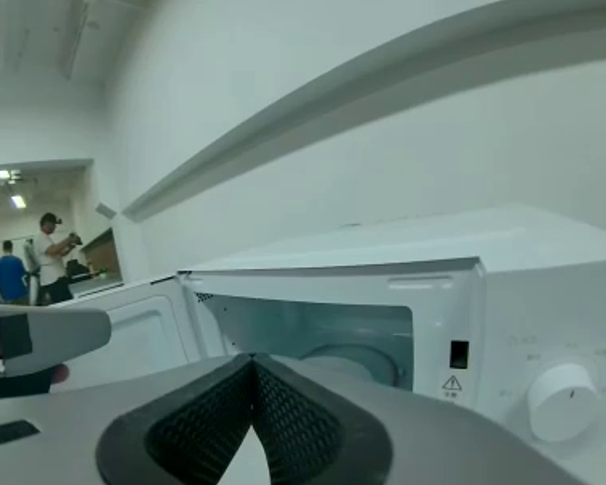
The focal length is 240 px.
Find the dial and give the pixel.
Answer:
(563,400)

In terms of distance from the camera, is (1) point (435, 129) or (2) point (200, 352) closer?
(2) point (200, 352)

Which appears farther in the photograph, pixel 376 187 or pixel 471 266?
pixel 376 187

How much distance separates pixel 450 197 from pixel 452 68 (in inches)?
16.22

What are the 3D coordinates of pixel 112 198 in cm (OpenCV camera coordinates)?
(-194.8, -44.2, 200.3)

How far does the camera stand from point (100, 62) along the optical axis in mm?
1608

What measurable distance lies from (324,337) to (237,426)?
41.8cm

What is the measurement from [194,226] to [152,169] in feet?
1.703

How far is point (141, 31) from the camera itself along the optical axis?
1.261 meters

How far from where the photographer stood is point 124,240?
2103mm

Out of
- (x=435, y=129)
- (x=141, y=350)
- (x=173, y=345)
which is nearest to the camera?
(x=141, y=350)

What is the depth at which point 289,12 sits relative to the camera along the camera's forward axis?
0.694m

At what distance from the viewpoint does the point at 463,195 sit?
72.5 centimetres

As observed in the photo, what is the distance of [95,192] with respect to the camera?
1.940m

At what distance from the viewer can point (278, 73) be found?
2.588ft

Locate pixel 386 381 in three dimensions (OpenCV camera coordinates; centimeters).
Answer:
(12.5, 19.9, 33.1)

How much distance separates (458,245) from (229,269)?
214 millimetres

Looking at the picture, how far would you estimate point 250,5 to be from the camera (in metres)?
0.763
